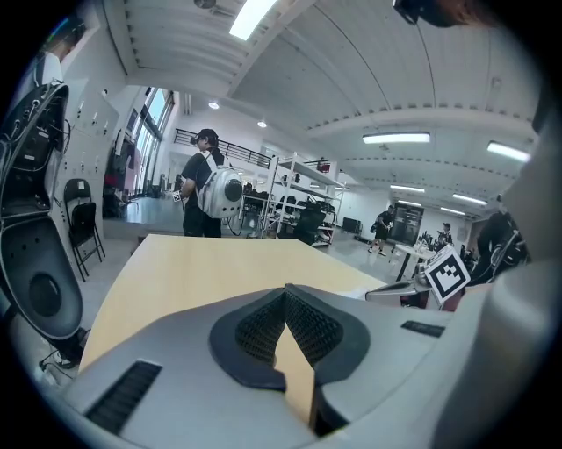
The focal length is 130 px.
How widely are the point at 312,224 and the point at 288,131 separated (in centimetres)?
206.6

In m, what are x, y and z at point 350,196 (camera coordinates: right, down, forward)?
(3.133, -1.206, 5.728)

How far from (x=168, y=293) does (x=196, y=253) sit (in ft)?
0.819

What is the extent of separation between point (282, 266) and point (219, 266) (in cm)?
27.1

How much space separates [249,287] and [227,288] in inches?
2.76

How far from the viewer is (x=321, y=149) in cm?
325.9

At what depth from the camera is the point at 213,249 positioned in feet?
1.879

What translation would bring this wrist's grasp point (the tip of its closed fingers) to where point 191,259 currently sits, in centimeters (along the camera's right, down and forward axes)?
(-36.1, 8.8, 33.4)

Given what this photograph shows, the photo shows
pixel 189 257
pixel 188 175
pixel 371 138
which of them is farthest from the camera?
pixel 371 138

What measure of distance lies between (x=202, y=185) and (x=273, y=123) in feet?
7.085

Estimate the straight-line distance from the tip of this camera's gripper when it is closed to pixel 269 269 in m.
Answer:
0.453

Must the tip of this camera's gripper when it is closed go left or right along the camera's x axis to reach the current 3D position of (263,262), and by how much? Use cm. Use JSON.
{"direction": "left", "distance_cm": 9.6}

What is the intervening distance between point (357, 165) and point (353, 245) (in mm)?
2749

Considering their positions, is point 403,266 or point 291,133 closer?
point 403,266

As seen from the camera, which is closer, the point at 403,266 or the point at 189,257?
the point at 189,257

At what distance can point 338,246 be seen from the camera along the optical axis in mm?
3827

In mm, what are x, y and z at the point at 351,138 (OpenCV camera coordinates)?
(1544, -1922, 2512)

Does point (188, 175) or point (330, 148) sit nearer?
point (188, 175)

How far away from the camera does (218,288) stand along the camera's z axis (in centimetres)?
34.5

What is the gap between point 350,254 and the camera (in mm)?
3371

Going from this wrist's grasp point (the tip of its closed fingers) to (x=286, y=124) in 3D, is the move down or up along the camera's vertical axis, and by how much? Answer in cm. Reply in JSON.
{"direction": "up", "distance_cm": 213.0}

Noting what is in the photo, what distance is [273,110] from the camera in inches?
85.03

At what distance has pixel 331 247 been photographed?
11.842 feet

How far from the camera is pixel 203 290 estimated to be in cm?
31.7

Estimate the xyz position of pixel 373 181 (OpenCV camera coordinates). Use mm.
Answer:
(3643, -1688, 4635)

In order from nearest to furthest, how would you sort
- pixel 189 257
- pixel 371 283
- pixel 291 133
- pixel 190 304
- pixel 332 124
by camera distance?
pixel 190 304
pixel 189 257
pixel 371 283
pixel 332 124
pixel 291 133

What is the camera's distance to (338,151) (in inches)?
131.52
